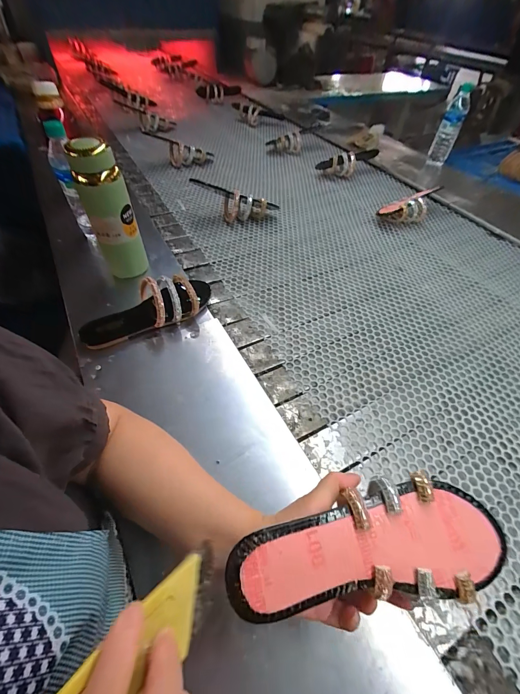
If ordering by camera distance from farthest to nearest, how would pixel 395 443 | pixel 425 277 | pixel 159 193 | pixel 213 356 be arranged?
pixel 159 193, pixel 425 277, pixel 213 356, pixel 395 443

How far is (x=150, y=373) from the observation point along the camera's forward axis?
48.8 centimetres

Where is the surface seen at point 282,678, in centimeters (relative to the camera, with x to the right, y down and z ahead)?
(2.0, 30.7, 28.1)

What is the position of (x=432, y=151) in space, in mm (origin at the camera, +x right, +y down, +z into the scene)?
(614, -696, 1077)

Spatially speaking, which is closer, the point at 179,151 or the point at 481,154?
the point at 179,151

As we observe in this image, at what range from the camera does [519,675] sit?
30.6 cm

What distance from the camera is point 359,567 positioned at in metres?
0.239

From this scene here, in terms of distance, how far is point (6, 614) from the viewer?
16.6 cm

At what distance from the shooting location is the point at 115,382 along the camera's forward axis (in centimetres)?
47.8

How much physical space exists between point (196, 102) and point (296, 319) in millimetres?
1247

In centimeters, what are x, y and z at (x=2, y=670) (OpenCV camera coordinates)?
(-13.1, 16.4, 15.4)

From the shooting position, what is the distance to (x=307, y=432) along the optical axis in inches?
18.22

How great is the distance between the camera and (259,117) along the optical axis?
1.343 m

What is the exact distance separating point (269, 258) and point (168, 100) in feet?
4.150

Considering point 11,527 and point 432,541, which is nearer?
point 11,527

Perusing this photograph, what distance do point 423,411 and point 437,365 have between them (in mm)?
106

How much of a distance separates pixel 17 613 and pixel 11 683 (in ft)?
0.094

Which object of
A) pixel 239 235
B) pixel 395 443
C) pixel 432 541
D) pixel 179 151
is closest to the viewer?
pixel 432 541

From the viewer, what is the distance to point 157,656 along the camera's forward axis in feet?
0.536

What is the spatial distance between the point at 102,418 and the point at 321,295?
508mm

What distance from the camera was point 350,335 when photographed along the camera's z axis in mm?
593

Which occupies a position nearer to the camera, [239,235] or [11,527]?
[11,527]

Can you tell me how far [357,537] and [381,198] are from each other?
3.533 ft
